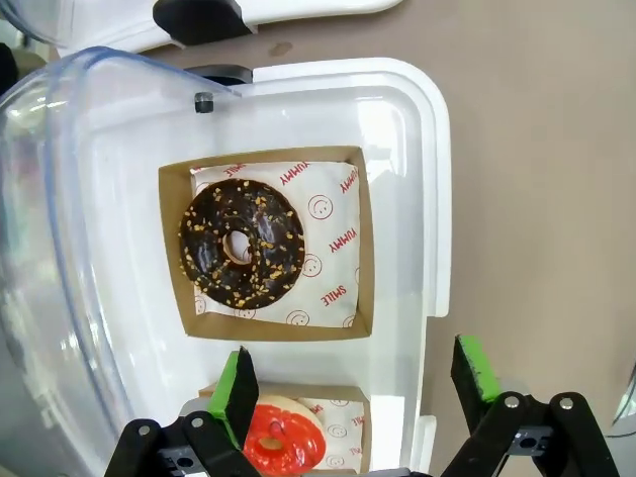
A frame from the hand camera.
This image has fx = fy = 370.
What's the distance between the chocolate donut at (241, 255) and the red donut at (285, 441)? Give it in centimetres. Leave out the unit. 16.6
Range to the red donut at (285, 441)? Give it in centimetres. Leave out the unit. 28.0
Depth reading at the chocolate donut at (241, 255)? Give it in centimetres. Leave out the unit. 25.4
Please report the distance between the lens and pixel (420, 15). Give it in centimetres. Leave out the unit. 22.9
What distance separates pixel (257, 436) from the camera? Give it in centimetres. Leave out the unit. 27.7
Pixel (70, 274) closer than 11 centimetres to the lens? No
